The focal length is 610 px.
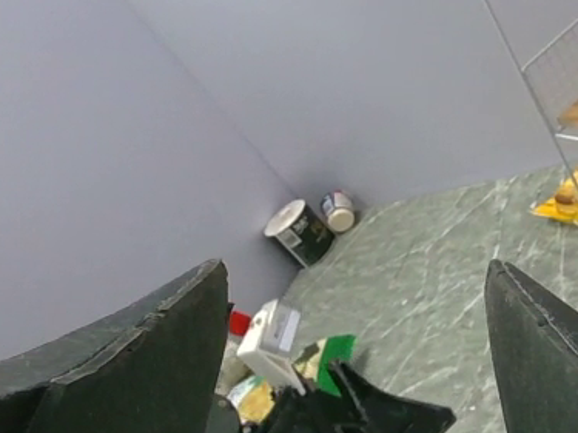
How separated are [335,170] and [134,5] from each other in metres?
0.483

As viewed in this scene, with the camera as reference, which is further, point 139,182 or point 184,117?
point 184,117

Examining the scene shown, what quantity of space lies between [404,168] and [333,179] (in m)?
0.172

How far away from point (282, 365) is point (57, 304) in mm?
604

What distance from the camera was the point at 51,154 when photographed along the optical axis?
1008mm

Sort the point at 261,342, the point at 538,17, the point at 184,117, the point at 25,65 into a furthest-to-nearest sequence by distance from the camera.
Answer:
1. the point at 184,117
2. the point at 25,65
3. the point at 538,17
4. the point at 261,342

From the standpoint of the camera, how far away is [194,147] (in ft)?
3.870

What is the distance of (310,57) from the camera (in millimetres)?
1043

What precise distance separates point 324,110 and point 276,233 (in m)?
0.256

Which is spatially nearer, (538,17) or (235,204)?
(538,17)

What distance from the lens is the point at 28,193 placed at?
975 mm

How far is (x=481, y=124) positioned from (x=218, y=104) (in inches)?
20.97

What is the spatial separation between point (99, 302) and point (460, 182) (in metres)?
0.646

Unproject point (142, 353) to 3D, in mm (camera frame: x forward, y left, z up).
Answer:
(99, 23, -21)

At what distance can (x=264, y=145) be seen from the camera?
1.262 metres

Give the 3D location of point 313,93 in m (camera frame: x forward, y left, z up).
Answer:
(1.100, -0.046, 0.224)

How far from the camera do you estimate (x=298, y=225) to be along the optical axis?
1.186 metres

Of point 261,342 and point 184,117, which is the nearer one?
point 261,342

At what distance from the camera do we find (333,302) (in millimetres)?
1068

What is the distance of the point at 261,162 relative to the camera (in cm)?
127.8

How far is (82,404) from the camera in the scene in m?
0.081

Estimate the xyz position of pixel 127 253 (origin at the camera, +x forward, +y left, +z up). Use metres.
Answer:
(1.058, 0.265, -0.061)

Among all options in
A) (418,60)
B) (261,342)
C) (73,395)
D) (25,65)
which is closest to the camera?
(73,395)
